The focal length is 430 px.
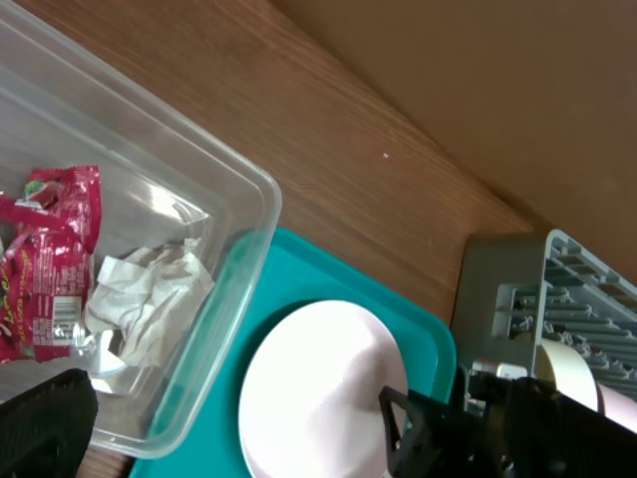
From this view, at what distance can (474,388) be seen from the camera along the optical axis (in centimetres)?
34.4

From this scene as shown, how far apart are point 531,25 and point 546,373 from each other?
321 millimetres

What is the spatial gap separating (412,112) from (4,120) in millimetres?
406

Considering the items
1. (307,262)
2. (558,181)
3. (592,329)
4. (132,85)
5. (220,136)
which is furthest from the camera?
(592,329)

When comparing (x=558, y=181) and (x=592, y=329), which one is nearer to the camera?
(x=558, y=181)

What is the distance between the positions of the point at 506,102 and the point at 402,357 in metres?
0.291

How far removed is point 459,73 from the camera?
1.450ft

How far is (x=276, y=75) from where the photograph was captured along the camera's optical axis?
43.3 centimetres

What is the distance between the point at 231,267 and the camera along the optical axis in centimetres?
34.0

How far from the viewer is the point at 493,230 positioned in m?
0.598

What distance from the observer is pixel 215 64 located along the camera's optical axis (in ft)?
1.305

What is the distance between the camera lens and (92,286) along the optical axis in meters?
0.299

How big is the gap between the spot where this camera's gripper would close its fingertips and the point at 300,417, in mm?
321

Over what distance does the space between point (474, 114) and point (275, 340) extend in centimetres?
33.0

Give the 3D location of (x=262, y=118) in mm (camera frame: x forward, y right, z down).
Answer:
(417, -55, -117)

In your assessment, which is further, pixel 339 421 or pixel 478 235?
pixel 478 235

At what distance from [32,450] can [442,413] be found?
354 millimetres

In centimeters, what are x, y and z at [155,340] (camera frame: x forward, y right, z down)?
(30.2, -11.6, 7.2)

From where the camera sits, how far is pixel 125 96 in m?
0.268

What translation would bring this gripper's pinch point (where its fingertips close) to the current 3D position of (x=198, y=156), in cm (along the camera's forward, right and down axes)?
(19.7, -7.8, -9.1)

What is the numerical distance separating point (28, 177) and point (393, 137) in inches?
14.67

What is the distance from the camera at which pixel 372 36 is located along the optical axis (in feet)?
1.435

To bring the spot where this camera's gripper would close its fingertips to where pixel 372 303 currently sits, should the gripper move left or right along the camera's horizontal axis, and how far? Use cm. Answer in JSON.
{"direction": "right", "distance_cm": 6.1}

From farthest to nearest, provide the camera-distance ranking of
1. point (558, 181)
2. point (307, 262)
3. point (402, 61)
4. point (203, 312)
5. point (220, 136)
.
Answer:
1. point (558, 181)
2. point (402, 61)
3. point (307, 262)
4. point (220, 136)
5. point (203, 312)

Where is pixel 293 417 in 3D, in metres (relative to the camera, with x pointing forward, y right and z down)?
(0.386, -0.022, 0.160)

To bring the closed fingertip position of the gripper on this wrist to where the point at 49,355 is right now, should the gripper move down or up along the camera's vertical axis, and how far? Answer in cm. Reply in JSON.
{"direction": "down", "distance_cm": 4.1}

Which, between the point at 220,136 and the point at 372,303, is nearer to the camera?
the point at 220,136
